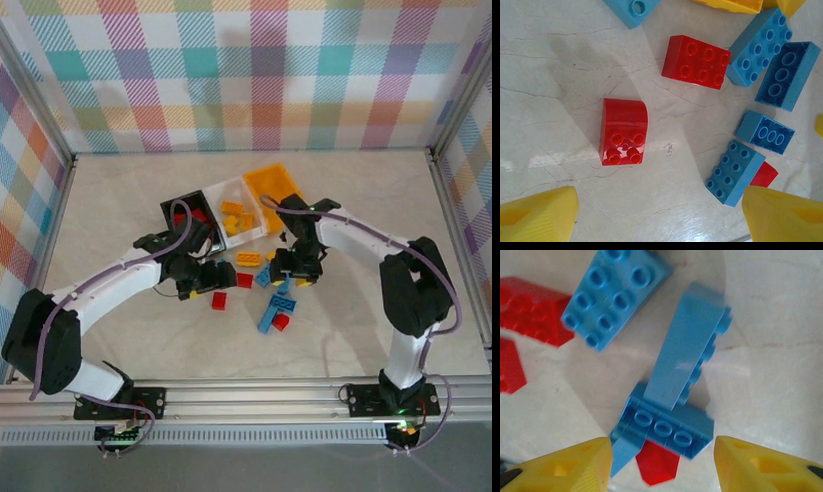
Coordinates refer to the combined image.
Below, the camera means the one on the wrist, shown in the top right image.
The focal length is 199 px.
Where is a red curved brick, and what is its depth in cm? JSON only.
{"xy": [623, 132], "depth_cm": 14.3}
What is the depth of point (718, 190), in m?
0.207
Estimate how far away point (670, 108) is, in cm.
17.6
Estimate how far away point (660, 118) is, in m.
0.175
